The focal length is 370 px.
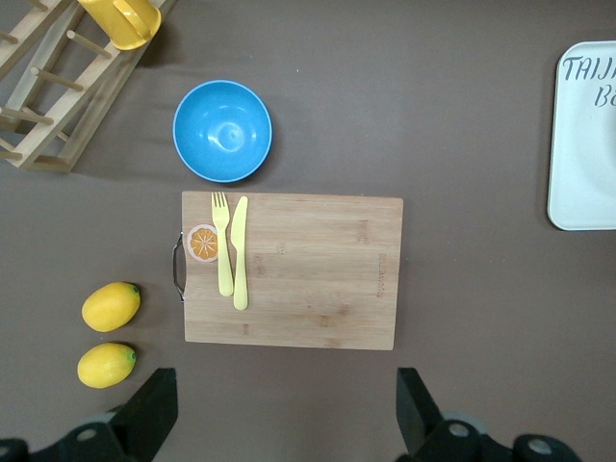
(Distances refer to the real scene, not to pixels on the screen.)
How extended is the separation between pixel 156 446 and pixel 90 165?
548 mm

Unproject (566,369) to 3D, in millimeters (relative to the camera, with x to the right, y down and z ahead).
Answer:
(410, 215, 594)

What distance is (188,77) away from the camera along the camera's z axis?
54.3 centimetres

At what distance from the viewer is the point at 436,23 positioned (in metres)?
0.525

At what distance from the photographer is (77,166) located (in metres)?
0.565

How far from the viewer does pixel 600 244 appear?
1.854 feet

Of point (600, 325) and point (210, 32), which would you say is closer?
point (210, 32)

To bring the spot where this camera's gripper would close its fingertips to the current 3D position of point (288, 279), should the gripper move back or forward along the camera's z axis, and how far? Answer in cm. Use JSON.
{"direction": "forward", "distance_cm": 40.4}

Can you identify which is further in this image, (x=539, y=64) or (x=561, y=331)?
(x=561, y=331)

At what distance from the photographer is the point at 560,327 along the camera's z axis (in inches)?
23.01

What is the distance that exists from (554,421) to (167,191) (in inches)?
28.45

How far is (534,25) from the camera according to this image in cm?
52.3

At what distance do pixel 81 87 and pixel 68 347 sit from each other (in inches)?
16.15

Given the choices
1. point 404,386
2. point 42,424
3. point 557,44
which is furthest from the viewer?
point 42,424

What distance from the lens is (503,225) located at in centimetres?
56.4

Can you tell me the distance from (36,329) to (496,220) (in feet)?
2.468

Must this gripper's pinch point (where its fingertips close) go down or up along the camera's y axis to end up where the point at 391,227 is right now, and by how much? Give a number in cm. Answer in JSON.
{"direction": "up", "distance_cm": 7.3}

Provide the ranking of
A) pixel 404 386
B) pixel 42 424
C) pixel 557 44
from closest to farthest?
pixel 404 386 < pixel 557 44 < pixel 42 424

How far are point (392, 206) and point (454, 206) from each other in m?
0.099

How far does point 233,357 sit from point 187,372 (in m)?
0.082

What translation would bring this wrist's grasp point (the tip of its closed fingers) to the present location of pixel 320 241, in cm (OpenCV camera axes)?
(2.4, -5.3, 39.4)

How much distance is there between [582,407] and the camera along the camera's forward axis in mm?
602

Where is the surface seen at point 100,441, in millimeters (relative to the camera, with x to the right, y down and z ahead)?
(-57, 56, 101)

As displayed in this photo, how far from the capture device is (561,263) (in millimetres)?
570

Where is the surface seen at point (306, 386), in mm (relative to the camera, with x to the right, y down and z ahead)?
(-7, 247, 607)

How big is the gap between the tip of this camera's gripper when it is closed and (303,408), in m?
0.501
